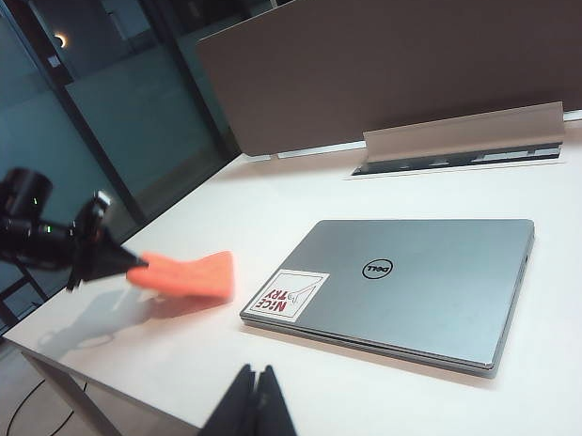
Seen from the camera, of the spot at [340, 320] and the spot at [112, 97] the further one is the spot at [112, 97].
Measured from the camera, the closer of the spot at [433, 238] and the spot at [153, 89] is the spot at [433, 238].
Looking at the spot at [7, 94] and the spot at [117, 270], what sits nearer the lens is the spot at [117, 270].
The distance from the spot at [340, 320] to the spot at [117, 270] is 1.1 ft.
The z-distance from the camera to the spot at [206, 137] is 12.2 ft.
